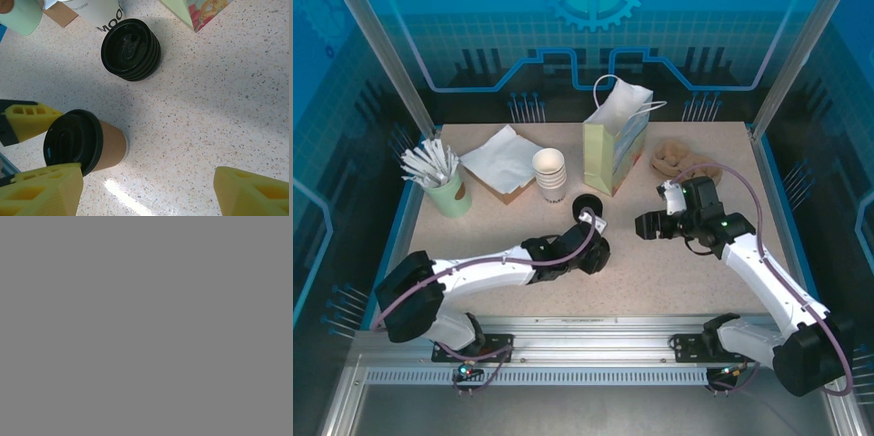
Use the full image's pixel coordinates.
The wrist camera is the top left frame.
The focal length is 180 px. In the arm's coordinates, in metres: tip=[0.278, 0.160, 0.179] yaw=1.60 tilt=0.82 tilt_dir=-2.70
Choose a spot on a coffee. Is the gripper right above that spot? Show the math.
Coffee: at (110, 145)
Going straight down, the gripper lands at: (195, 164)
Offset right in the picture ≈ -0.097 m
Offset up in the picture ≈ 0.025 m
Picture right, in the arm's axes = (cos(yaw), sin(yaw)) = (cos(1.60), sin(1.60)) = (-0.029, 1.000)
Picture up, in the arm's axes = (-sin(yaw), cos(yaw)) = (-1.000, -0.029)
Move = offset right × picture right + offset up × picture up = -0.097 × (-0.029, 1.000) + 0.025 × (-1.000, -0.029) = (-0.022, -0.098) m
New position = tip + move = (0.278, 0.160) + (-0.022, -0.098) = (0.256, 0.062) m
Length of the move = √((-0.022)² + (-0.098)²) = 0.100 m
Lined up (within 0.02 m)? 0.100 ≥ 0.02, so no
